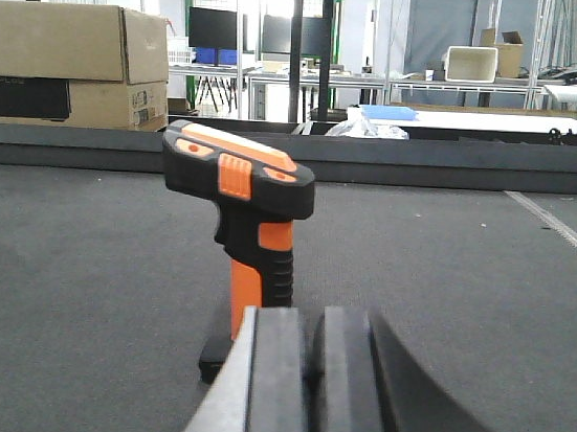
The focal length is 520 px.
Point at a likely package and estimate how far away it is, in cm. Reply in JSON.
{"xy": [82, 65], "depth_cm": 96.2}
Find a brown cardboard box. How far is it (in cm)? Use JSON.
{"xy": [25, 39], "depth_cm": 94.9}
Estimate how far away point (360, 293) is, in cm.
53.7
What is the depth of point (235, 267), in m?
0.371
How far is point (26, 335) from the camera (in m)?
0.444
